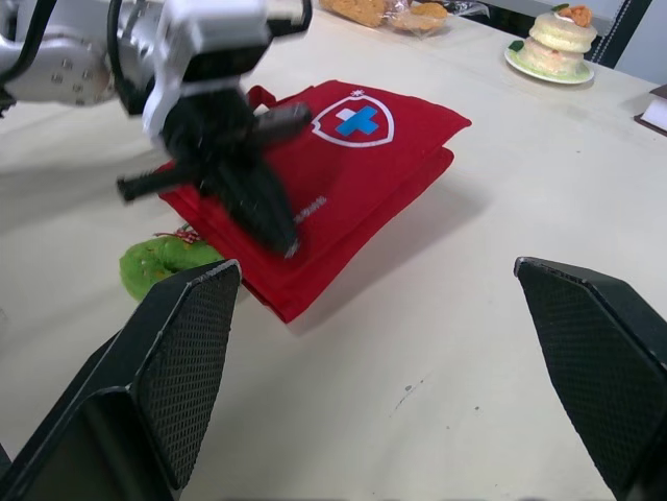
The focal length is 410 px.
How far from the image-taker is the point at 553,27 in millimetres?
528

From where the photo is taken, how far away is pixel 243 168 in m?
0.227

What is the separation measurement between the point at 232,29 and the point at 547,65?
53.5 centimetres

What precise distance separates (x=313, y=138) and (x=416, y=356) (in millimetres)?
172

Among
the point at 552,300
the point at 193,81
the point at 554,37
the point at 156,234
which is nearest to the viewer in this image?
the point at 552,300

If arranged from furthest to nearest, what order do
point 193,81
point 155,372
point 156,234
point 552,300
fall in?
point 156,234, point 193,81, point 552,300, point 155,372

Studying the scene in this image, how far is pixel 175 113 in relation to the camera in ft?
0.717

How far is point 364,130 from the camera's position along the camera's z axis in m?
0.305

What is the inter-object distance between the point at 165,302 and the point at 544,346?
80 mm

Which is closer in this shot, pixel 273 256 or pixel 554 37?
pixel 273 256

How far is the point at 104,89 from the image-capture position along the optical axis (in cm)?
28.2

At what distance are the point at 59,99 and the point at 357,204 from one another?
220mm

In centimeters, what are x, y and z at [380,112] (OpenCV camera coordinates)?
(3.6, -11.0, 32.0)

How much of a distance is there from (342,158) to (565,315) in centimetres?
22.4

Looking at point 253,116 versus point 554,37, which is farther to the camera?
point 554,37

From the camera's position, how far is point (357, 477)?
19.8 cm

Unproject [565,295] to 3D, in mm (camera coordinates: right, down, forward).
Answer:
(47, 9, 81)

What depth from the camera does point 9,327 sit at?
0.241m

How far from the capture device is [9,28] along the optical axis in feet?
0.802

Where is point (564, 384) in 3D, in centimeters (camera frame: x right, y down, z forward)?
(4.7, 2.8, 8.2)

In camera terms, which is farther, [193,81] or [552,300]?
[193,81]

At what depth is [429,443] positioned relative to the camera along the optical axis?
0.700 ft

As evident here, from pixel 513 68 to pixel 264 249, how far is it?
0.562 meters
